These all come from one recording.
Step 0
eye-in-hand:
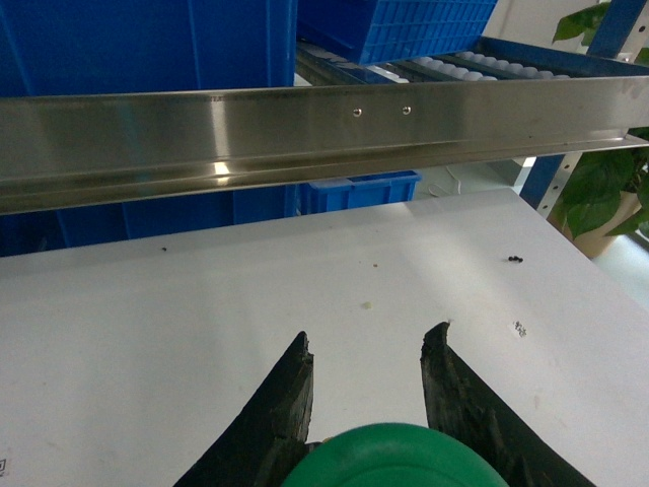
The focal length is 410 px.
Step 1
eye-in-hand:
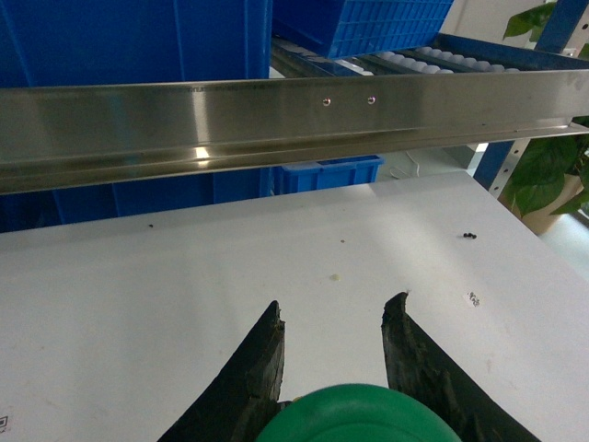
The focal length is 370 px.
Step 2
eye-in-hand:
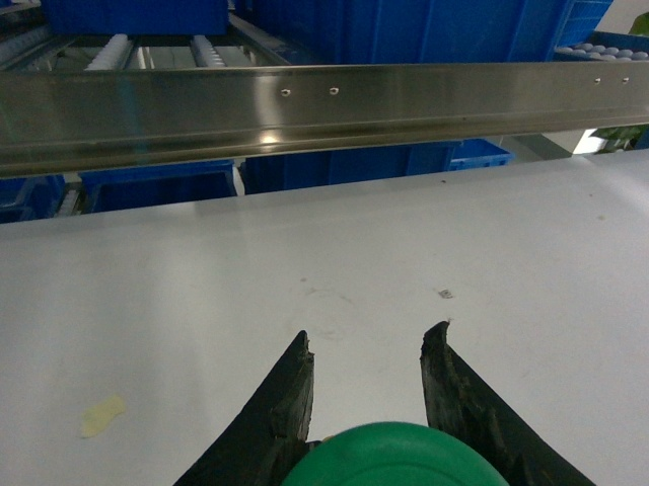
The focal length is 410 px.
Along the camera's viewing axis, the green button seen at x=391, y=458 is 6.3 centimeters out.
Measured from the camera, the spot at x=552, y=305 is 44.8 centimeters away.
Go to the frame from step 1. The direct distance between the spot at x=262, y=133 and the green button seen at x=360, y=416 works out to 37.6 centimeters.
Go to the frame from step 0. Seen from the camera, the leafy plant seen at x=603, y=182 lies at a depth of 129.4 centimeters.
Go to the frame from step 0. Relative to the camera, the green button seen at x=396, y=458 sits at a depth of 6.8 centimeters.
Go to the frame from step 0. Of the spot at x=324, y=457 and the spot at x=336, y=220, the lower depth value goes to the spot at x=324, y=457.
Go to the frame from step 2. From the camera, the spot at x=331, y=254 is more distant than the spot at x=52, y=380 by 14.0 centimeters.
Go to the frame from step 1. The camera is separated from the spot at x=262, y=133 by 41.2 centimeters.
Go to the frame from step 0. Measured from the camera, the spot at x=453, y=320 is 42.5 centimeters away.
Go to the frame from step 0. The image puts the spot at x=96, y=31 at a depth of 32.0 centimeters.
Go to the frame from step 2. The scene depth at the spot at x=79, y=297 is 39.6 centimeters.
